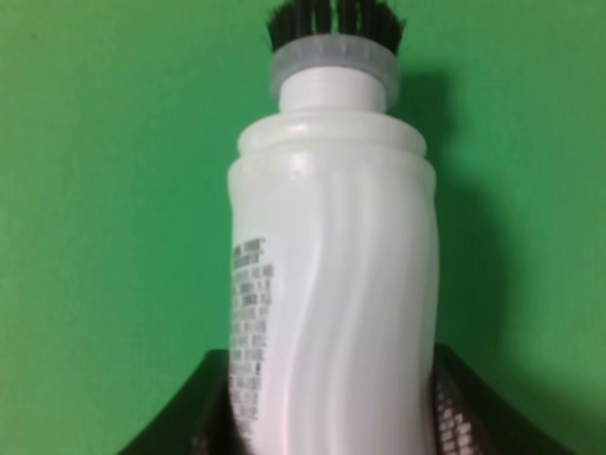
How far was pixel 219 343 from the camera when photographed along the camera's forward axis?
136 mm

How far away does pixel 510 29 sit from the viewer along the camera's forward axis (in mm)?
131

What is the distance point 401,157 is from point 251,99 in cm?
5.3

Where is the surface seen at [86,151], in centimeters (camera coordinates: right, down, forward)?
(-5.2, -1.9, 13.9)

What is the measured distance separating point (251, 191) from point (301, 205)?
0.011m

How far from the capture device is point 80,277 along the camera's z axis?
139mm

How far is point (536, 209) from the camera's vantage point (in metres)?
0.130

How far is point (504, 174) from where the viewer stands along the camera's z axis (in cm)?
13.1

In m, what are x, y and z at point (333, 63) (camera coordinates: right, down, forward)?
(0.006, -0.029, 0.099)

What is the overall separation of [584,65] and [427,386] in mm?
83

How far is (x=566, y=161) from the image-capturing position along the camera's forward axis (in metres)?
0.129

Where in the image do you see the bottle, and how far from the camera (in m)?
(331, 295), 0.090 m

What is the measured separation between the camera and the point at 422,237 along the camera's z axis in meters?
0.096

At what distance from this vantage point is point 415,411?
94mm

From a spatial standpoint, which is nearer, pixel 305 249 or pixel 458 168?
pixel 305 249

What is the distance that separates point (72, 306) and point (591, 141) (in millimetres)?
127

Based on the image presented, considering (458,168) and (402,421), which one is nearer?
(402,421)
